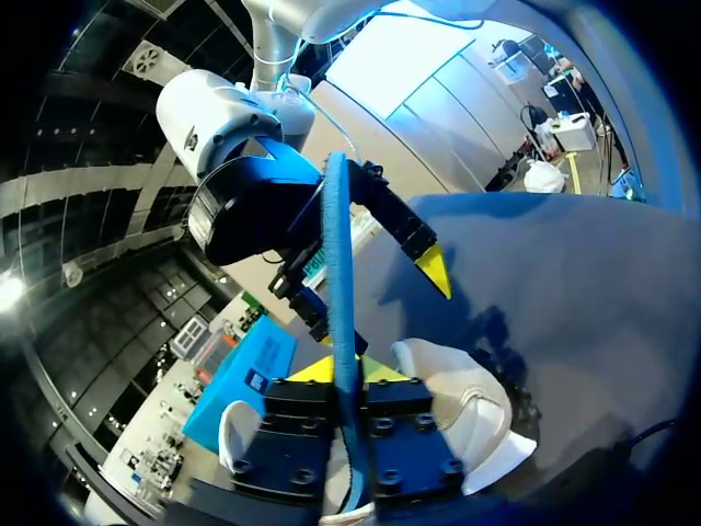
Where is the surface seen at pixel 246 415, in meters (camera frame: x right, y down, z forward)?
(-0.068, 0.099, 0.122)

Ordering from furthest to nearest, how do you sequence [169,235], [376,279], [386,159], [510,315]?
1. [169,235]
2. [386,159]
3. [376,279]
4. [510,315]

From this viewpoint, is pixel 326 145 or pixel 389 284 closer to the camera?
pixel 389 284

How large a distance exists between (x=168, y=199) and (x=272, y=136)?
6795 millimetres

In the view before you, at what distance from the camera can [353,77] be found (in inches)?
53.99

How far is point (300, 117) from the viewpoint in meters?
0.257

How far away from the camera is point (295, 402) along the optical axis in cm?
6.9

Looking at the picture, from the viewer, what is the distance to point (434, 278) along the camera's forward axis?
5.53 inches

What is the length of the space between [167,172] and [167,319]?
172.61 inches

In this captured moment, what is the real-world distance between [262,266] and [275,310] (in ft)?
1.878

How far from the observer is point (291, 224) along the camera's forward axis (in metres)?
0.163

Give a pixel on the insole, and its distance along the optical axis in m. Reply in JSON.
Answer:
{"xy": [341, 285], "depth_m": 0.084}

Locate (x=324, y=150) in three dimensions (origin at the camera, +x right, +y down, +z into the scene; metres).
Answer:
(-0.216, -1.057, 1.884)

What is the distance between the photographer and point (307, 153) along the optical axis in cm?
189.8

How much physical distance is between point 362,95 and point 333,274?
200.6 centimetres

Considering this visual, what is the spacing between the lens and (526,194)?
0.279 metres

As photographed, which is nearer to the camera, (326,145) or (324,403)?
(324,403)

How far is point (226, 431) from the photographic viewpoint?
0.315 feet
